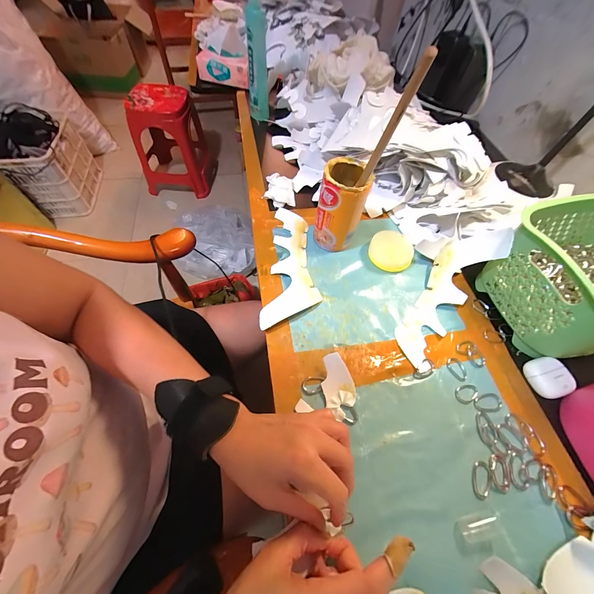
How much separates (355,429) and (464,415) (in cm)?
13.2

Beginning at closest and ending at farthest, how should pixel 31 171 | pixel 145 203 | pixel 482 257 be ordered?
1. pixel 482 257
2. pixel 31 171
3. pixel 145 203

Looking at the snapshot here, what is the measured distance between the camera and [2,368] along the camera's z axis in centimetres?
16.5

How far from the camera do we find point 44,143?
40.77 inches

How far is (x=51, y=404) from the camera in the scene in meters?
0.180

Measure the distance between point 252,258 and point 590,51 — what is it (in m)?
1.086

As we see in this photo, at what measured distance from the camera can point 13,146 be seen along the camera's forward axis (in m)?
1.015

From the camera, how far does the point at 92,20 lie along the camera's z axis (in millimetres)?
1352

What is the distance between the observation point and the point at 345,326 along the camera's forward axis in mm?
357

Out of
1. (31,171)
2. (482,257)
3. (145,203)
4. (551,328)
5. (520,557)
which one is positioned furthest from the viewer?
(145,203)

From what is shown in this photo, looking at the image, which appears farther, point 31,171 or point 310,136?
point 31,171

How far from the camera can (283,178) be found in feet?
1.557

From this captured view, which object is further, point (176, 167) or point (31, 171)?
point (176, 167)

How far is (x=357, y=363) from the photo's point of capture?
0.333 metres

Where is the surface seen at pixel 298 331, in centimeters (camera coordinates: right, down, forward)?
(0.2, 4.6, 34.8)

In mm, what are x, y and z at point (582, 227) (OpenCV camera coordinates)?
(405, -98, 368)

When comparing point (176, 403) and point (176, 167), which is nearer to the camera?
point (176, 403)

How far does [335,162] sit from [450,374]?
0.314 m

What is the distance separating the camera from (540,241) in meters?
0.283

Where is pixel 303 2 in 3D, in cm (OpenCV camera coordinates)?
(1.5, -65.9, 58.0)

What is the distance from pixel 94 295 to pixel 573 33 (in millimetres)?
759

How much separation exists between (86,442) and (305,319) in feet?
0.855

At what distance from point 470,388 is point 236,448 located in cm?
28.4
